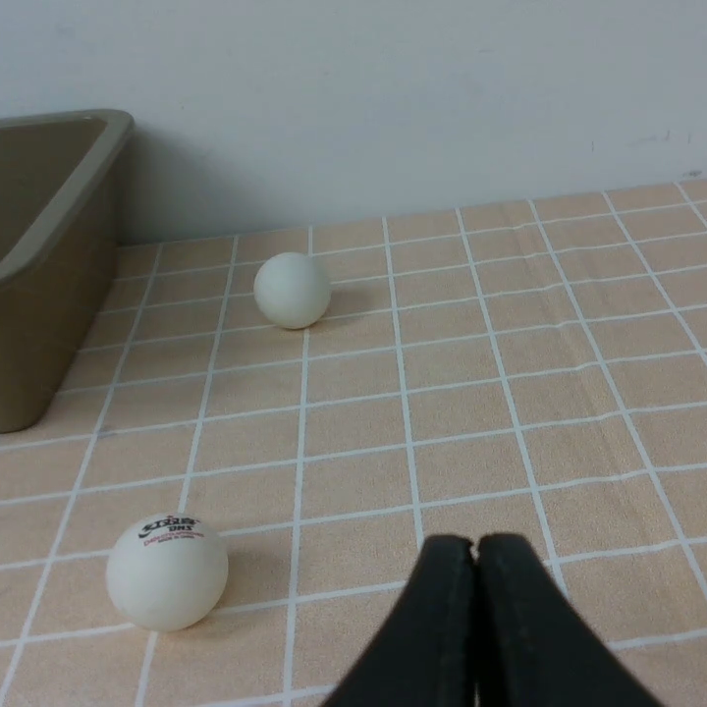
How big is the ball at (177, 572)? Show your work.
Physical size ≈ 3.9 cm
Edge pixels: (106, 572), (227, 572)
Size in the image = 227 - 106 = 121 px
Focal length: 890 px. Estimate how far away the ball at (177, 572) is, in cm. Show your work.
Depth = focal length * physical size / size in the image = 890 * 3.9 / 121 = 28.7 cm
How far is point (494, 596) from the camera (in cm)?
9.7
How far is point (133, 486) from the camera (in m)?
0.380
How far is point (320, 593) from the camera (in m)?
0.320
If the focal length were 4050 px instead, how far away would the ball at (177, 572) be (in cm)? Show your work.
Depth = focal length * physical size / size in the image = 4050 * 3.9 / 121 = 130.5 cm
